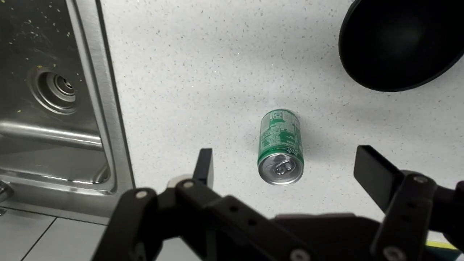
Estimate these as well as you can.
A grasp on the can at column 281, row 144 requires a jaw opening of about five centimetres.
Lengthwise, the can at column 281, row 144 comes in at around eleven centimetres.
The vector from the can at column 281, row 144 to the bowl at column 399, row 44 has a length of eighteen centimetres.
From where the picture was taken, the can at column 281, row 144 is about thirty-two centimetres away.
